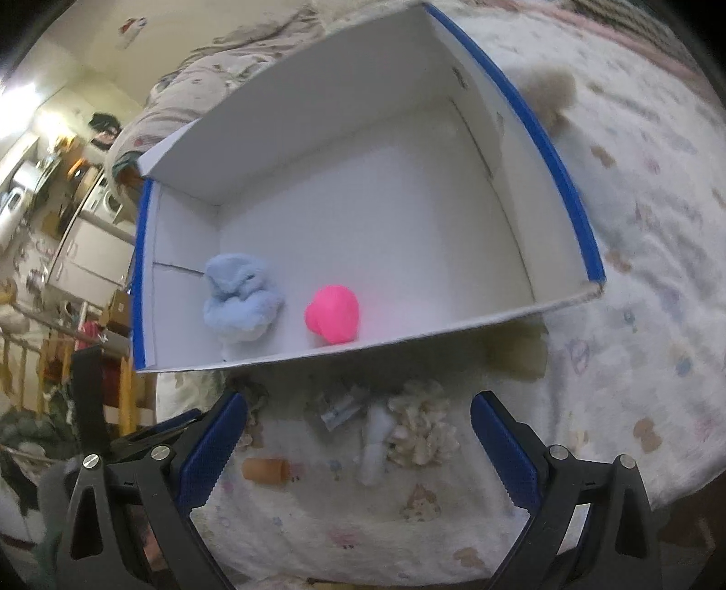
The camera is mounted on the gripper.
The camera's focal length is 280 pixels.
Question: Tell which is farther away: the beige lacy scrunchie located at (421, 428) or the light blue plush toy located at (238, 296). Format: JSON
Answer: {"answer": "light blue plush toy"}

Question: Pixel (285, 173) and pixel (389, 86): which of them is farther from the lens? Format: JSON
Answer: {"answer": "pixel (285, 173)"}

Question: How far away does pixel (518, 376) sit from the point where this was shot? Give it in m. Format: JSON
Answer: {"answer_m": 0.164}

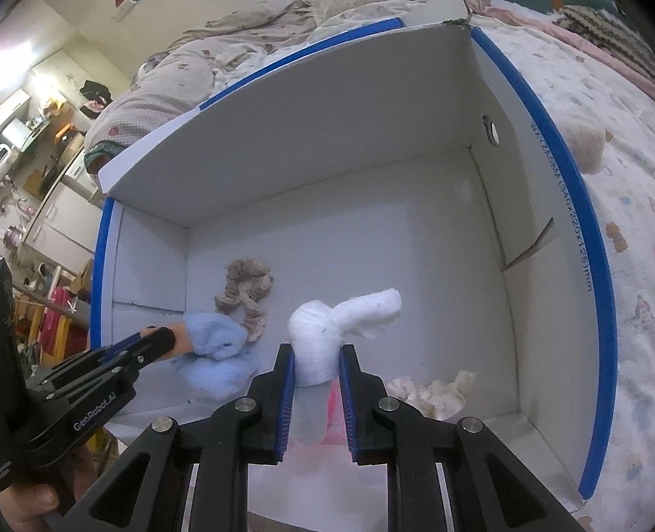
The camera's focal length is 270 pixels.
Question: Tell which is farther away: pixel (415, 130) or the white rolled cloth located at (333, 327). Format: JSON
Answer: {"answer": "pixel (415, 130)"}

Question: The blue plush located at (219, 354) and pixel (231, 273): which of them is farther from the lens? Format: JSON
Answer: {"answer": "pixel (231, 273)"}

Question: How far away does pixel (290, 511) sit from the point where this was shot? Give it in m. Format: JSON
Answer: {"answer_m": 0.080}

